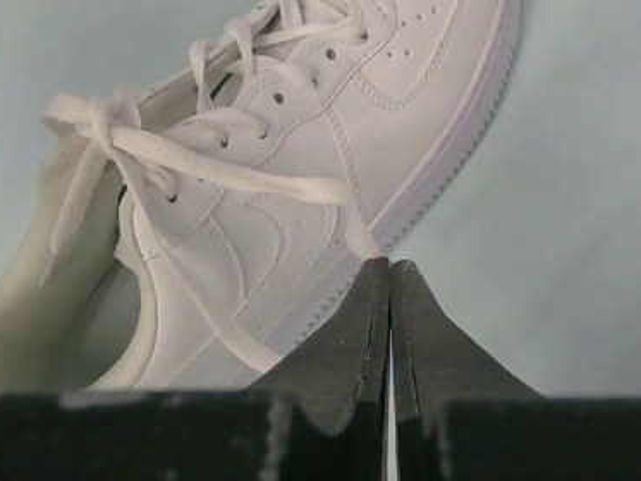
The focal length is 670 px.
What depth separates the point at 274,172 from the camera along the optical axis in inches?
9.15

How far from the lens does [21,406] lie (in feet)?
0.122

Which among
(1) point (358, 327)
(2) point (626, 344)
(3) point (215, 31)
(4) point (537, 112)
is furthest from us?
(3) point (215, 31)

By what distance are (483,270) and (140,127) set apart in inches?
5.66

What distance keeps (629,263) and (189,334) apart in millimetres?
165

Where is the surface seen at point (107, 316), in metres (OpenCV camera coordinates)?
(-0.086, 0.031, 0.286)

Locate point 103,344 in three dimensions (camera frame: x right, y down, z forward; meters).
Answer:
(-0.088, 0.042, 0.291)

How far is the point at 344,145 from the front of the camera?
9.62 inches

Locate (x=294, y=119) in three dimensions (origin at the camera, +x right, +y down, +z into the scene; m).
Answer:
(-0.009, -0.043, 0.236)

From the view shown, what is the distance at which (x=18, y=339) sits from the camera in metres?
0.255

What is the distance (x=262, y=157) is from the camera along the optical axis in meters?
0.230

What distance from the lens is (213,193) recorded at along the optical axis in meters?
0.220

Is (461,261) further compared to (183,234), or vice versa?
(461,261)

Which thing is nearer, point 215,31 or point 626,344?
point 626,344

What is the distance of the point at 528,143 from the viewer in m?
0.274

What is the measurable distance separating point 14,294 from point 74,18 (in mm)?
210

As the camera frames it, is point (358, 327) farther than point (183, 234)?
No

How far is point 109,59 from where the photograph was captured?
1.239ft

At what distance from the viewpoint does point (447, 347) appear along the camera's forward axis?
9.4cm

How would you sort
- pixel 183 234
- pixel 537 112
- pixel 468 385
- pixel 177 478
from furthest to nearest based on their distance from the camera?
pixel 537 112
pixel 183 234
pixel 468 385
pixel 177 478

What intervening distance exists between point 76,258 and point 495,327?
0.529 feet

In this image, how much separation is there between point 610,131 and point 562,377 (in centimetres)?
10.0

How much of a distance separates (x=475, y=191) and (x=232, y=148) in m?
0.109
